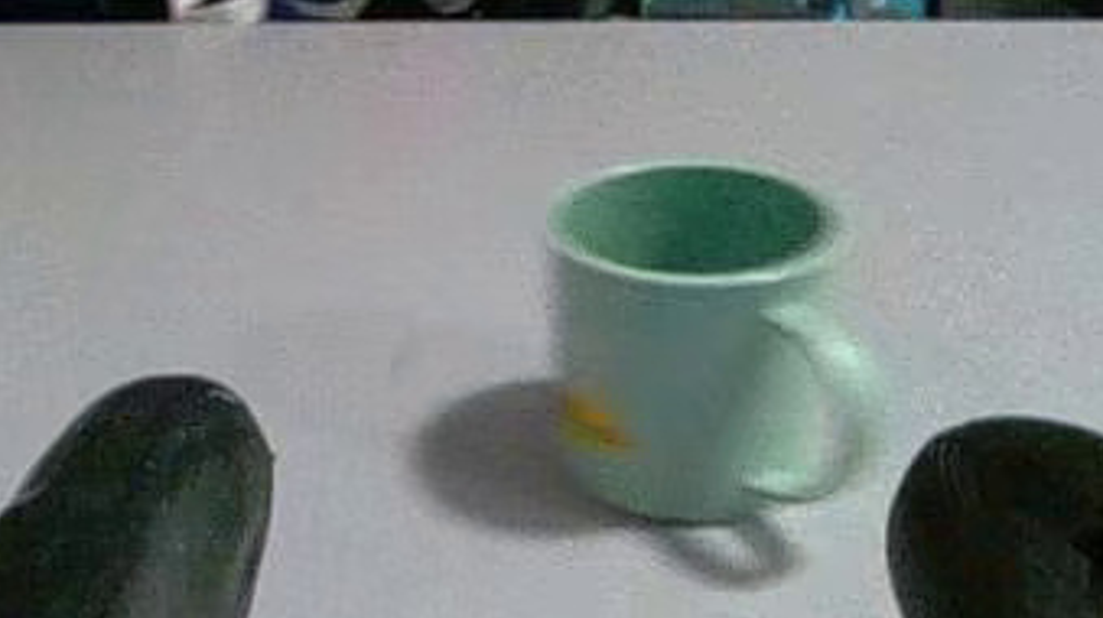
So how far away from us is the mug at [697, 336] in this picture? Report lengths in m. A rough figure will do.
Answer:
0.33 metres
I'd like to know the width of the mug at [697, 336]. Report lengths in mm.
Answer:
79 millimetres
